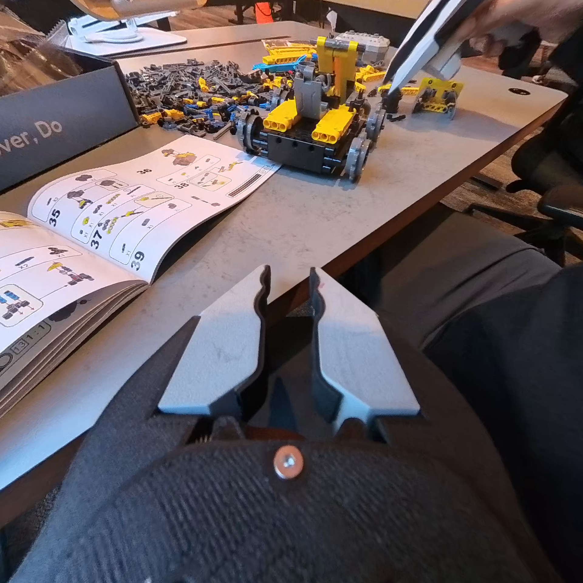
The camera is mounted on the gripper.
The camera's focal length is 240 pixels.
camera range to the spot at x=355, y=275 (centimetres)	31.5
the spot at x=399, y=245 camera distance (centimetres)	32.5
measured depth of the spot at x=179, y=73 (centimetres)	37.4
